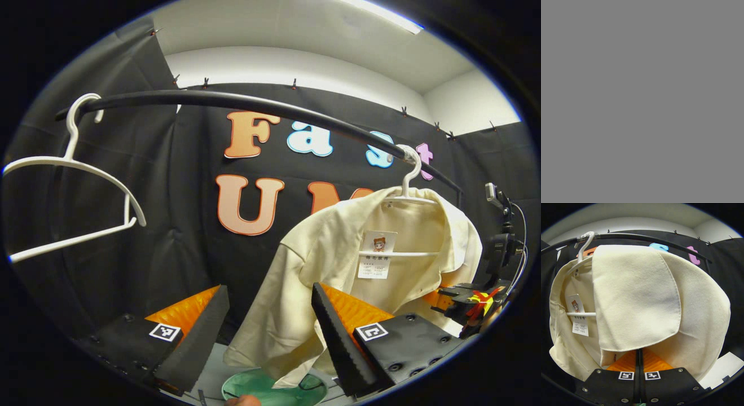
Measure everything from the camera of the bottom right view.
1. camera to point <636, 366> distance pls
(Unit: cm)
About 7.8 cm
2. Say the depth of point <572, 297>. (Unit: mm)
About 128 mm
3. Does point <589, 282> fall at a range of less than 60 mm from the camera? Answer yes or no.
No
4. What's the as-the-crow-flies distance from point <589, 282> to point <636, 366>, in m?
About 0.148 m
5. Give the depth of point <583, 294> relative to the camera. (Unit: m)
About 0.131 m
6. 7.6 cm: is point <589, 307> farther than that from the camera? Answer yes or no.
Yes
